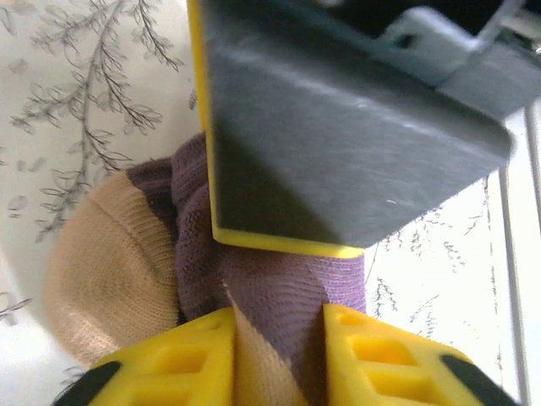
> Camera-to-point (517, 300) range? Round it. Use a full sentence.
Measured from the camera, point (517, 300) is 17 cm away.
> Compared with point (154, 53), is point (71, 227) closer to the camera? Answer yes or no.
Yes.
> whats closer to the camera point (352, 205) or point (109, 288)
Use a full sentence.
Between point (109, 288) and point (352, 205), the nearer to the camera turns out to be point (352, 205).
> Which is further into the scene, point (434, 293) or point (341, 281)? Use a full sentence.
Of point (434, 293) and point (341, 281), the one sitting further away is point (434, 293).
